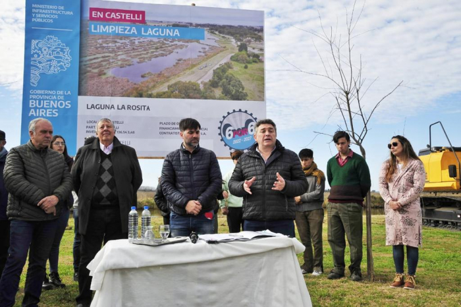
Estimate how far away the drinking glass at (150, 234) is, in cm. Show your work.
Edge pixels: (149, 225), (149, 244)
Physical size ~ 13.4 cm
Size in pixels = 244 - 225 = 19 px
Focal length ~ 420 px
Distance = focal length * physical size / size in pixels = 420 * 13.4 / 19 = 296.2 cm
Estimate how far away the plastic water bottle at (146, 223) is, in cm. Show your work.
Edge pixels: (144, 205), (144, 237)
Physical size ~ 24.8 cm
Size in pixels = 237 - 205 = 32 px
Distance = focal length * physical size / size in pixels = 420 * 24.8 / 32 = 325.5 cm
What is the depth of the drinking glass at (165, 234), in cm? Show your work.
Edge pixels: (164, 224), (164, 241)
Physical size ~ 12.2 cm
Size in pixels = 241 - 224 = 17 px
Distance = focal length * physical size / size in pixels = 420 * 12.2 / 17 = 301.4 cm
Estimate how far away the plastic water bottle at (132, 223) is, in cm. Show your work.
Edge pixels: (132, 206), (132, 240)
Physical size ~ 26.5 cm
Size in pixels = 240 - 206 = 34 px
Distance = focal length * physical size / size in pixels = 420 * 26.5 / 34 = 327.4 cm
